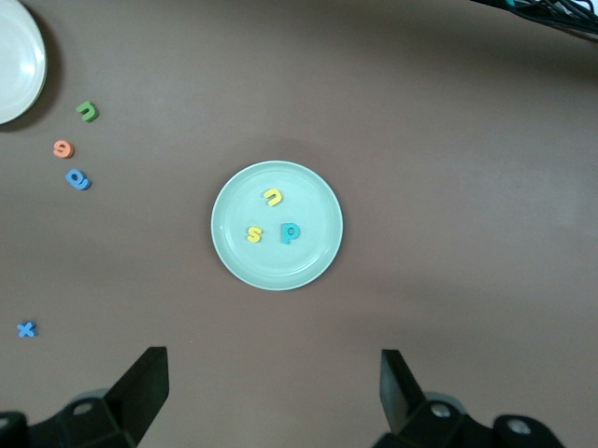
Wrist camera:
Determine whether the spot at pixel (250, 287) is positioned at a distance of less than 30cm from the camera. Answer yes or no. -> no
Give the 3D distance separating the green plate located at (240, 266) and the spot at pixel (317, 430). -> about 31.6cm
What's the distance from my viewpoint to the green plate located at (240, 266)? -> about 57.3cm
